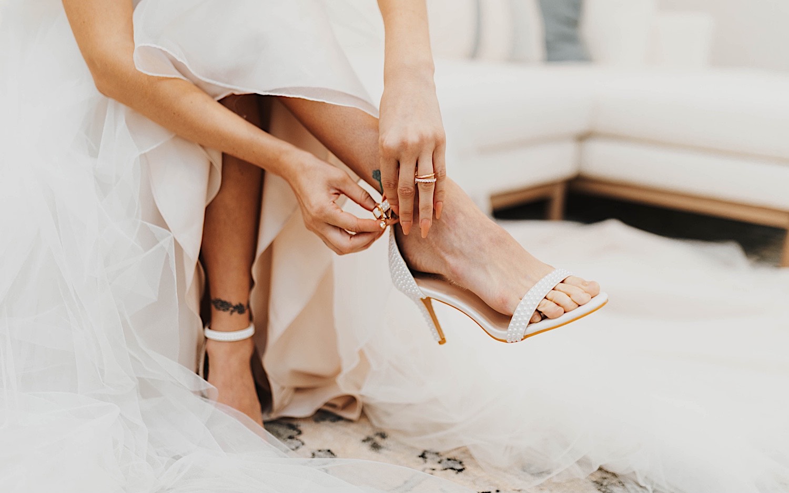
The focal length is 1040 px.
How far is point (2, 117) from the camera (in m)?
1.099
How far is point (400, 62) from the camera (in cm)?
105.4
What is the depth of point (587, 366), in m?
1.172
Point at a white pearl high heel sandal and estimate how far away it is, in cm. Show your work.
Location: (473, 303)
Opposite edges: (390, 271), (598, 309)
Size in pixels = √((598 - 390)² + (309 - 271)²) = 211 px
Actual size ≈ 22.0 cm
Distance from the camera = focal length · actual size / size in pixels = 1040 · 22.0 / 211 = 108.4 cm
